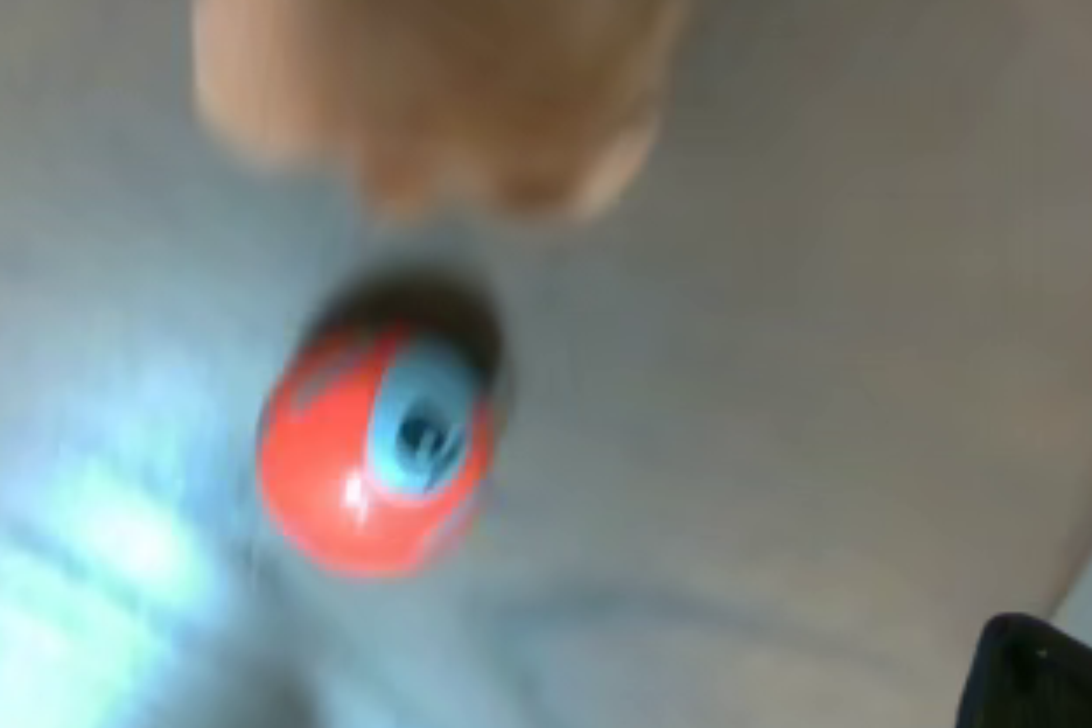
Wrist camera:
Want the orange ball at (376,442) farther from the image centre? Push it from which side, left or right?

right

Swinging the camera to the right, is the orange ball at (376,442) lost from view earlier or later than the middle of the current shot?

earlier

